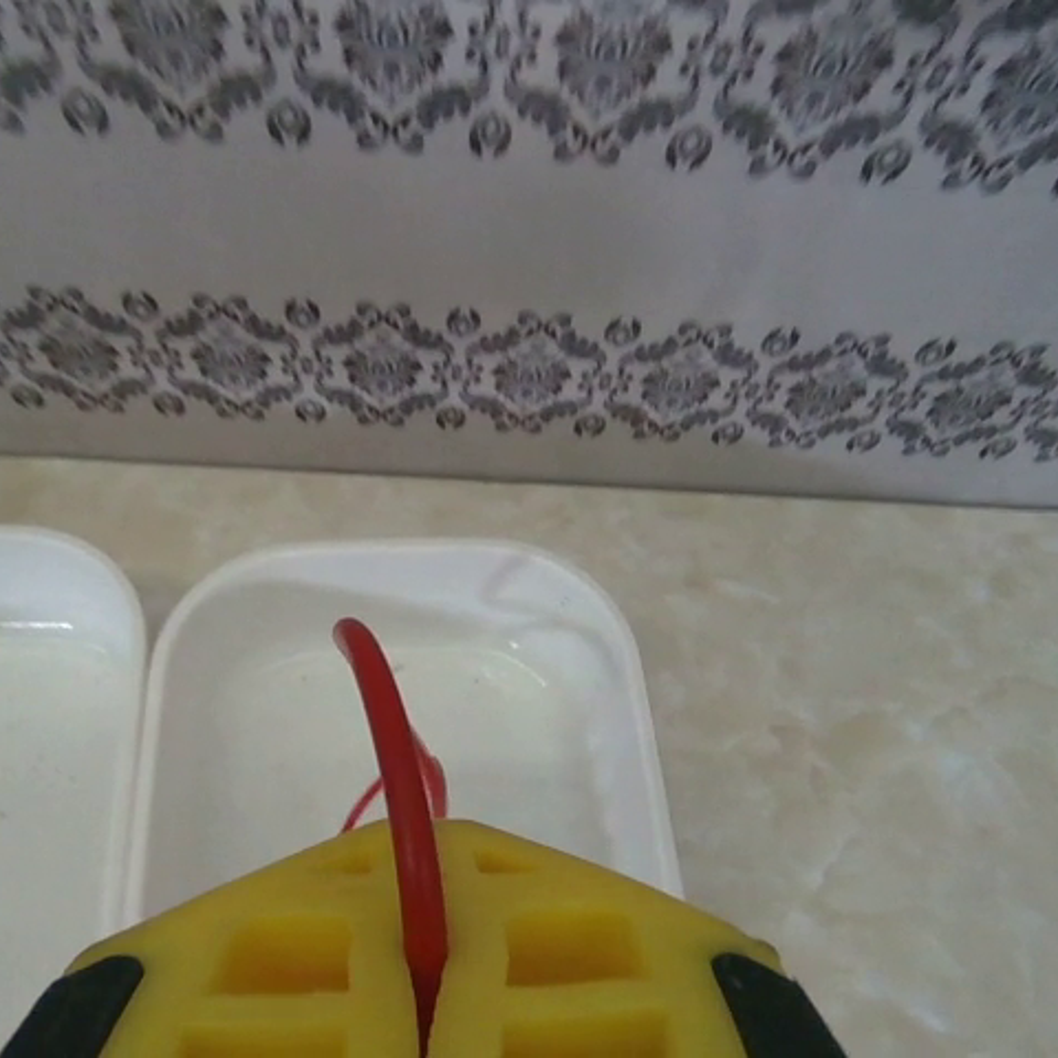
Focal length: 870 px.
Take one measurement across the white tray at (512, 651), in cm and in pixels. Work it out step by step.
Actual span ~ 16.3 cm
Edge pixels: (142, 737), (648, 712)
Apparent span = sqrt((648 - 142)**2 + (737 - 712)**2) = 507 px
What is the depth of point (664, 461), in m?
0.388
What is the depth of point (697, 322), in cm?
31.7
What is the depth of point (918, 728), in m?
0.353
